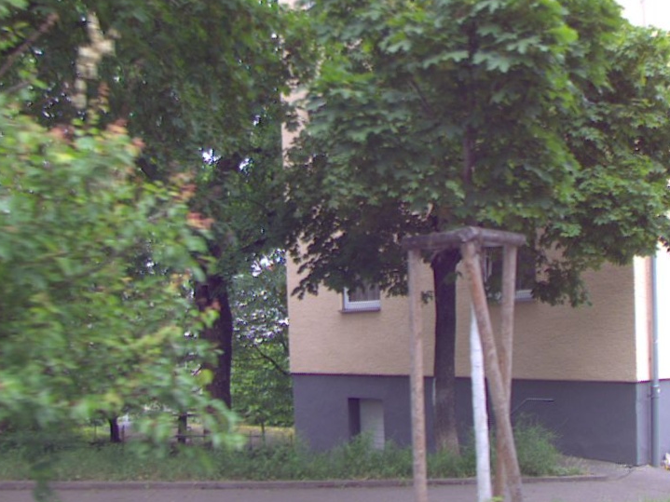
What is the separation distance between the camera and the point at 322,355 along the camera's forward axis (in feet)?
58.9

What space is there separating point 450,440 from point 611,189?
680cm

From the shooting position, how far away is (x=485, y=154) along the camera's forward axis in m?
5.93

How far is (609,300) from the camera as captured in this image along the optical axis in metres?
13.1

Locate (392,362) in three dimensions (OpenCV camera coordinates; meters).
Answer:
(1.02, 1.94, 16.41)

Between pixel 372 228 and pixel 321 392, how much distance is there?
7.84m

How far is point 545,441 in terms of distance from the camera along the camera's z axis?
37.1 ft

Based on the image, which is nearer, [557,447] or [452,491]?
[452,491]

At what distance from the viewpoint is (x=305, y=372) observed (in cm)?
1846

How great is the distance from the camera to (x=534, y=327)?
14.1m

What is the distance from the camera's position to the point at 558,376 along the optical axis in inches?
543

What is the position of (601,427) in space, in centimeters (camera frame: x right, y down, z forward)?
(377, 243, 1318)

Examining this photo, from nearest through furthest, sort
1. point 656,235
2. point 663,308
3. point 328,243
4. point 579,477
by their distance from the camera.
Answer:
1. point 656,235
2. point 579,477
3. point 328,243
4. point 663,308

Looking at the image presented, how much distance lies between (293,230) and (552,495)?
503 centimetres

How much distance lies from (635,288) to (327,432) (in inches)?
281

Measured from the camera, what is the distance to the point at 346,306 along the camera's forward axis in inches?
690

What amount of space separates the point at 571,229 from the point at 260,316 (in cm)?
2995

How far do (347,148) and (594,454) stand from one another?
361 inches

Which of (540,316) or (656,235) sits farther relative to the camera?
(540,316)

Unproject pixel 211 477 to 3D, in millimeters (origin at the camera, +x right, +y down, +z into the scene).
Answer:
(-1349, 2386, 9861)

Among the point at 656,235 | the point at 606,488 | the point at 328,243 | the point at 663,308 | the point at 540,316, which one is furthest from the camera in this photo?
the point at 540,316

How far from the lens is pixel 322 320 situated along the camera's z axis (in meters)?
18.0

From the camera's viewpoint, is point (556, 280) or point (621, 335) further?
point (621, 335)
